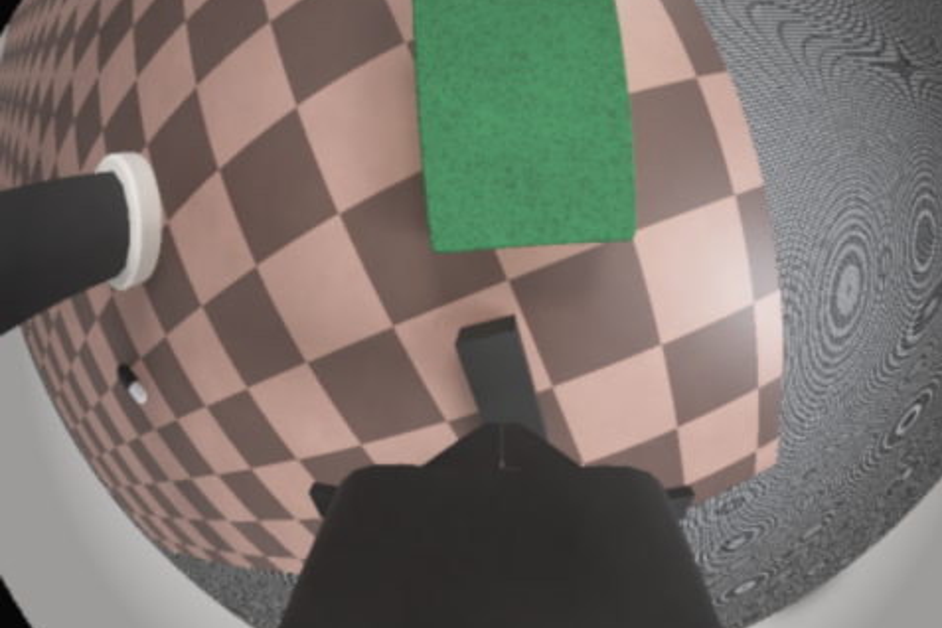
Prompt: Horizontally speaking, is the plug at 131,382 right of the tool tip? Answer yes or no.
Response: no

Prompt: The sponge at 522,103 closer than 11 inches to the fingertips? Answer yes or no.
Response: yes

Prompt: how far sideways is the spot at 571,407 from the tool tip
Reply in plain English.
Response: The side-to-side move that centers the gripper on the spot at 571,407 is 1.4 inches right.

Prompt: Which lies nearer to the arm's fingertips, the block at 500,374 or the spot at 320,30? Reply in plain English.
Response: Comparing the block at 500,374 with the spot at 320,30, the fingertips are nearer to the block at 500,374.

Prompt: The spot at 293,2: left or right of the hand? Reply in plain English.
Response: From the hand's current position, the spot at 293,2 is to the left.

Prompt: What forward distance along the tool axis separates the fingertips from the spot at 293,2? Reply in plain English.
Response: Along where the gripper points, the separation between its tips and the spot at 293,2 is 1.3 inches.

